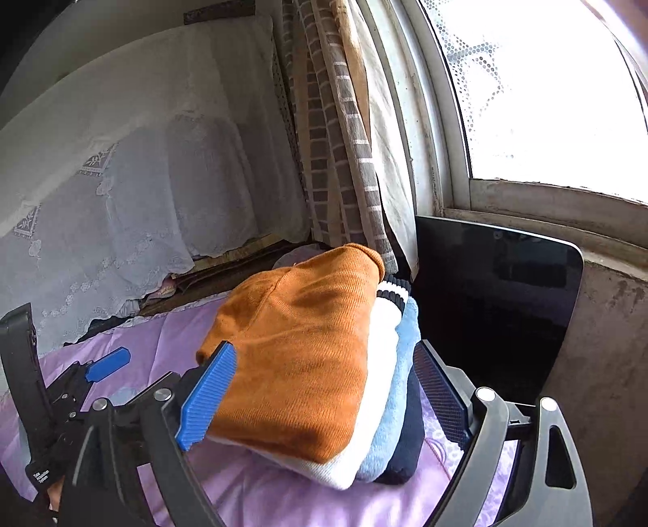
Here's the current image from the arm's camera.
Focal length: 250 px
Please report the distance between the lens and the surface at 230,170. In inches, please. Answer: 28.8 inches, roughly.
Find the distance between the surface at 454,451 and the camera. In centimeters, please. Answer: I'd say 20.2 centimeters.
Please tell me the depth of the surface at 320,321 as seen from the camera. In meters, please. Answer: Approximately 0.176 meters.
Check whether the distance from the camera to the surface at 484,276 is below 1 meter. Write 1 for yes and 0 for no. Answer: 1
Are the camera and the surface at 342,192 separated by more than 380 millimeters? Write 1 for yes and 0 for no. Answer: 1
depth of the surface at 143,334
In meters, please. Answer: Around 0.558 meters.
